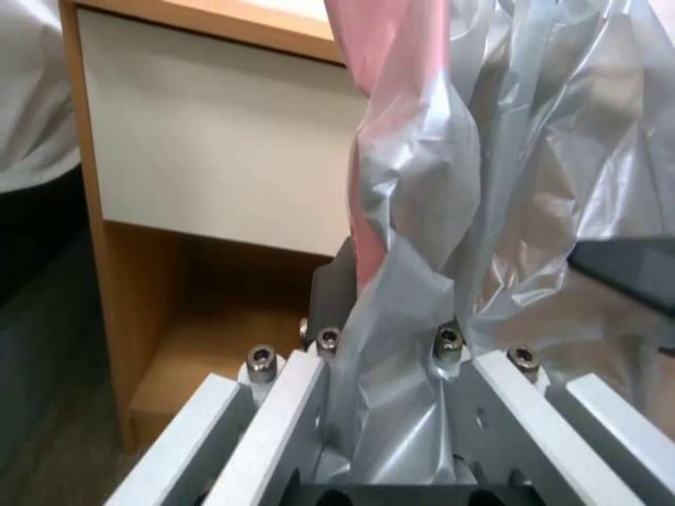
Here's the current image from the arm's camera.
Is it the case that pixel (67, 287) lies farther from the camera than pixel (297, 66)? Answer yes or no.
yes
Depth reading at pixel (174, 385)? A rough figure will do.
19 inches
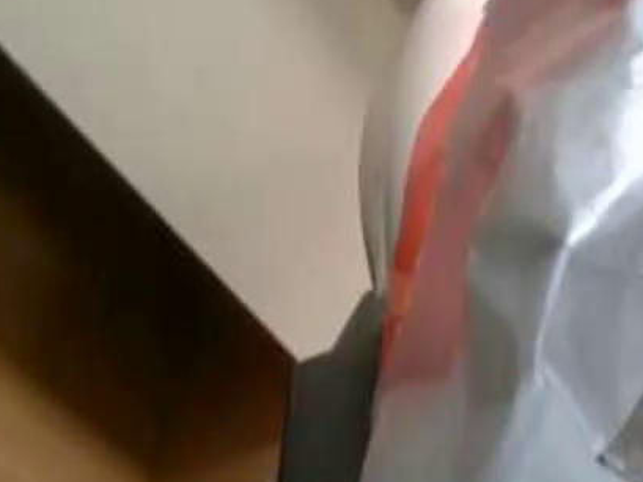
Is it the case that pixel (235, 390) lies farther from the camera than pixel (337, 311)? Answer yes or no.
yes
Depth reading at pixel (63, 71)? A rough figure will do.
12 inches
